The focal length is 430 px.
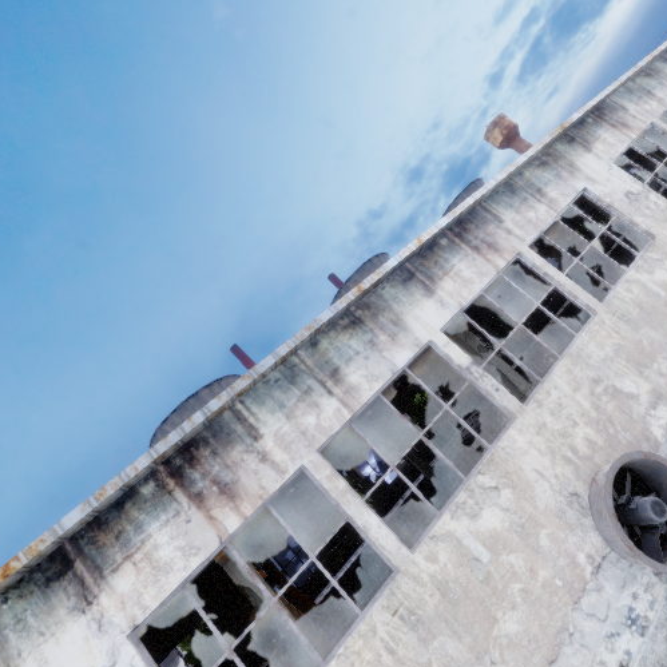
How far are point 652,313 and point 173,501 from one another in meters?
12.6

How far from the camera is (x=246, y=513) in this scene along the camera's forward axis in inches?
324

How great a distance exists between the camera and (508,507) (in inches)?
340

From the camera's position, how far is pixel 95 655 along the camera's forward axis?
7212mm

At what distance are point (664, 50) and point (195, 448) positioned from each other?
24.8 meters

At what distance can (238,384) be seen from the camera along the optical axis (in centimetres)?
884

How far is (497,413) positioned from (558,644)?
39.8ft

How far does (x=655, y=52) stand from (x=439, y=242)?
15422mm

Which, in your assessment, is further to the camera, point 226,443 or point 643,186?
point 643,186

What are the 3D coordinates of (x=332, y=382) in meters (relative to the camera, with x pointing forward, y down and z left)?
(9.48, 1.06, -0.01)

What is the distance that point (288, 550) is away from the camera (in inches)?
3165

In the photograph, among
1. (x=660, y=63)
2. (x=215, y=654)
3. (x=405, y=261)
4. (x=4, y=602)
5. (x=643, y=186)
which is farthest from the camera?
(x=215, y=654)

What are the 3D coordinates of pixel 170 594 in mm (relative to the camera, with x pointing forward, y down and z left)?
(7685, 4356, 2704)

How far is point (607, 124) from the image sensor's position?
582 inches

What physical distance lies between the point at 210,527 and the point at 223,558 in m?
2.66

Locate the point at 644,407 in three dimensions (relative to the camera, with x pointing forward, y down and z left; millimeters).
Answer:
(9866, 1750, -7500)

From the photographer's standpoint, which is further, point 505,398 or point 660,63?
point 660,63

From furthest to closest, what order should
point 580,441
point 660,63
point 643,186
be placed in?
point 660,63, point 643,186, point 580,441

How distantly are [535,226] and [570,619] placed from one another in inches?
378

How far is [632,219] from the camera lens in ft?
41.6

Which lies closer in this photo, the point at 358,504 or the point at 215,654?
the point at 358,504

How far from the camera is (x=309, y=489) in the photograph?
2301 centimetres

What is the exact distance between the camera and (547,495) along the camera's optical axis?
879 cm
